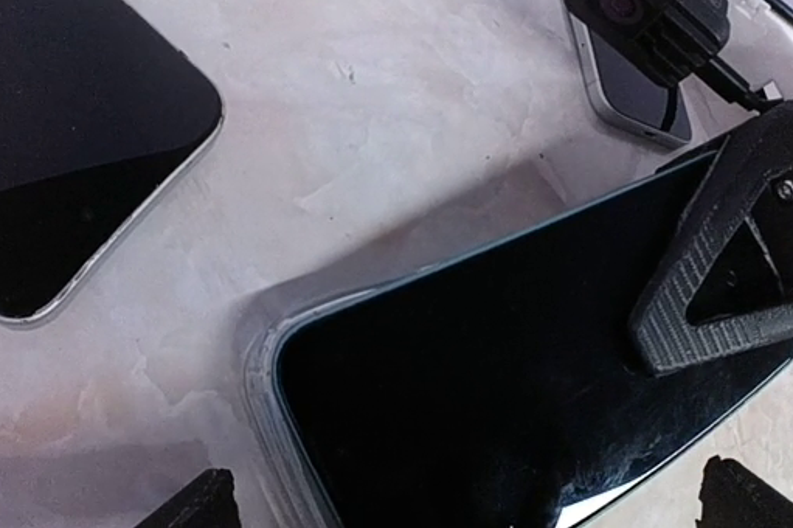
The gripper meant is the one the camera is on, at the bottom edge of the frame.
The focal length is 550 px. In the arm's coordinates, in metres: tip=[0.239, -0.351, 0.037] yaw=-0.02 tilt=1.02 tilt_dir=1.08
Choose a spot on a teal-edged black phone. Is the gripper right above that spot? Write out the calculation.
Teal-edged black phone: pixel (508, 385)
Going straight down, the gripper lands at: (433, 498)
Error right in the image ≈ 0.015 m
Error up in the image ≈ 0.024 m
Image right, in the arm's axes = (cos(yaw), sin(yaw)) = (cos(-0.02), sin(-0.02)) = (1.000, -0.020)
Image up, in the arm's axes = (-sin(yaw), cos(yaw)) = (0.020, 1.000)
Move = error right * image right + error up * image up = 0.015 * (1.000, -0.020) + 0.024 * (0.020, 1.000) = (0.015, 0.024) m
Target = tip + move = (0.239, -0.351) + (0.015, 0.024) = (0.254, -0.327) m
Length of the move = sqrt(0.015^2 + 0.024^2) = 0.028 m
Lined up (within 0.02 m)? 0.028 >= 0.02, so no
